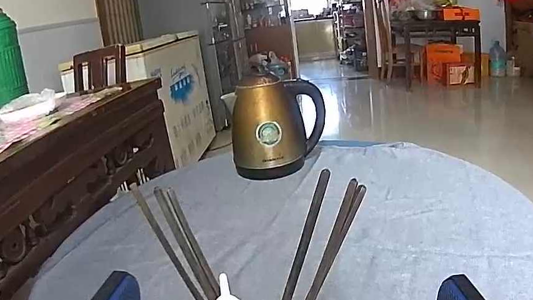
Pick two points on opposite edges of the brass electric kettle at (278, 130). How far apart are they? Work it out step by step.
Real span: about 20.5 cm
Opposite edges: (277, 177), (280, 79)
Span in pixels = sqrt((280 - 277)^2 + (177 - 79)^2) = 98 px
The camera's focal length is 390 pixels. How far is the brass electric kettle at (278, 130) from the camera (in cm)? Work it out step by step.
Depth = focal length * real span / span in pixels = 390 * 20.5 / 98 = 81.6 cm
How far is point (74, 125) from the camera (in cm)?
72.0
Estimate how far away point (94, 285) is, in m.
0.52
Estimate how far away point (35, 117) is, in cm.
78.2
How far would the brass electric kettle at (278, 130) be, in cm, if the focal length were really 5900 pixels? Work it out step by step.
Depth = focal length * real span / span in pixels = 5900 * 20.5 / 98 = 1234.2 cm
